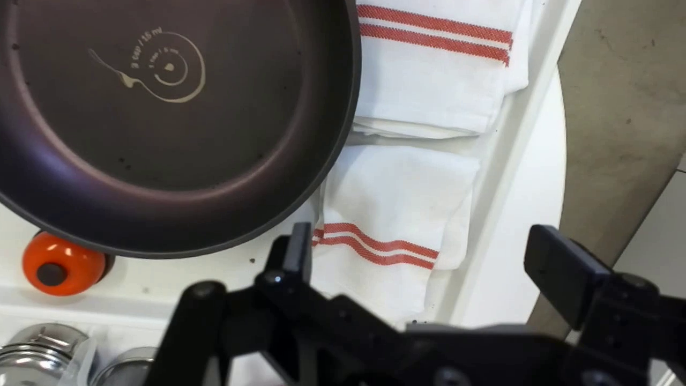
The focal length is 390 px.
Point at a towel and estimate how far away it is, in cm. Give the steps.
Location: (396, 186)
Edges: (320, 221), (463, 244)
Apparent size = √((463 - 320)² + (244 - 221)²) = 145 px
Actual size ≈ 15.1 cm
Depth = focal length · actual size / apparent size = 390 · 15.1 / 145 = 40.6 cm
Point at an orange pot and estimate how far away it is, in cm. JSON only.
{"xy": [62, 266], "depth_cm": 35.1}
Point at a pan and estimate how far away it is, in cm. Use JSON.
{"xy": [179, 99], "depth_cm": 35.5}
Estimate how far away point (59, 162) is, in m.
0.349
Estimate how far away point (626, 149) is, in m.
1.345
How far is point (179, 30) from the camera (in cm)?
33.6
